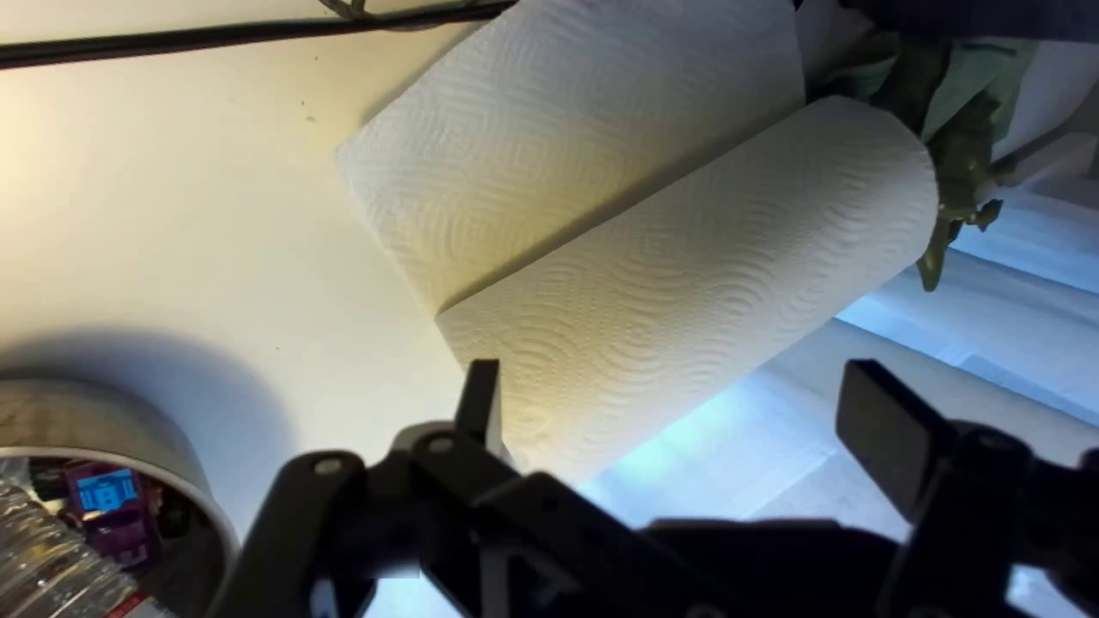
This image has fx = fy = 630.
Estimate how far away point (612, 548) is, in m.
0.083
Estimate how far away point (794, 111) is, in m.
0.408
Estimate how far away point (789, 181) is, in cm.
34.5
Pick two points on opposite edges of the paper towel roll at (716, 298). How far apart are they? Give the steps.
Actual size ≈ 11.4 cm
Edge pixels: (657, 194), (755, 366)
Size in pixels = √((755 - 657)² + (366 - 194)²) = 198 px
